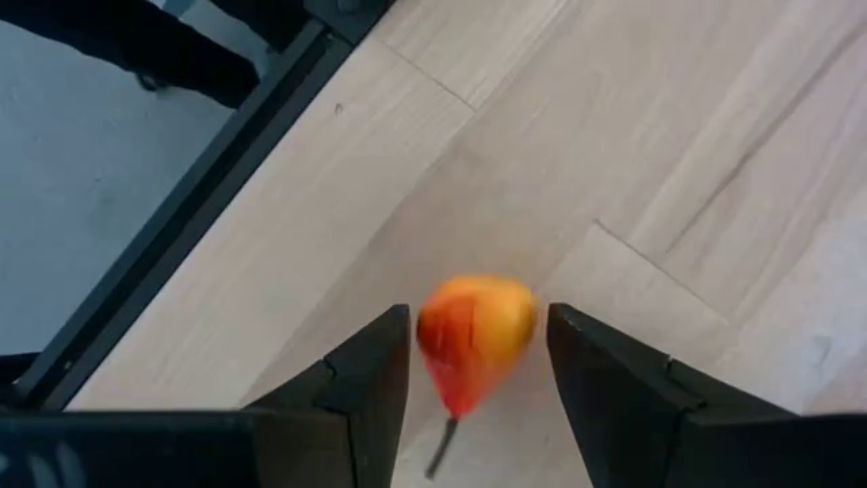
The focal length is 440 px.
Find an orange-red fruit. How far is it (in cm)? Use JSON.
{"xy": [473, 332], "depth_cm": 10.0}
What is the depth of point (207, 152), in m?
0.145
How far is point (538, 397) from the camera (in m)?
0.118
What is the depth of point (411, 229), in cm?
12.8
